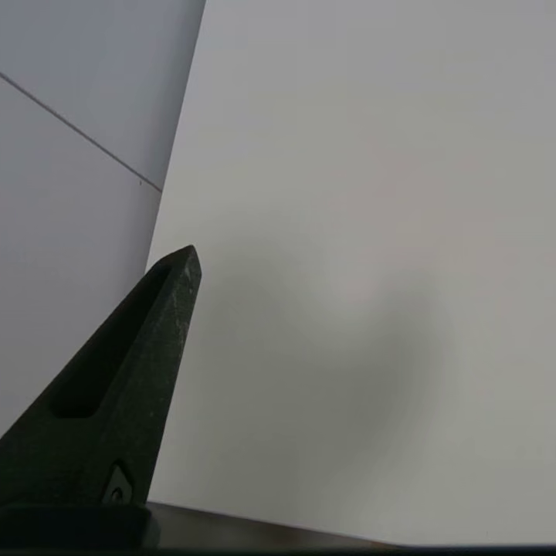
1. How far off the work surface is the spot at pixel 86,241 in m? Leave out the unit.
0.039
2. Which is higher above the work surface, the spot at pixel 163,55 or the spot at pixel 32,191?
spot at pixel 32,191
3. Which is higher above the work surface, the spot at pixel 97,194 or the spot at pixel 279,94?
spot at pixel 97,194
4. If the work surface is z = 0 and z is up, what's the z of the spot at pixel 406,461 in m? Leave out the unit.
0.000
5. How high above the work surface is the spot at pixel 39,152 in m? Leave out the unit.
0.083
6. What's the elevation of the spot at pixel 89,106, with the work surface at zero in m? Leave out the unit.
0.062
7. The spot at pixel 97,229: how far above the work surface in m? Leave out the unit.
0.032
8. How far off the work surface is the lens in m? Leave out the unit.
0.252
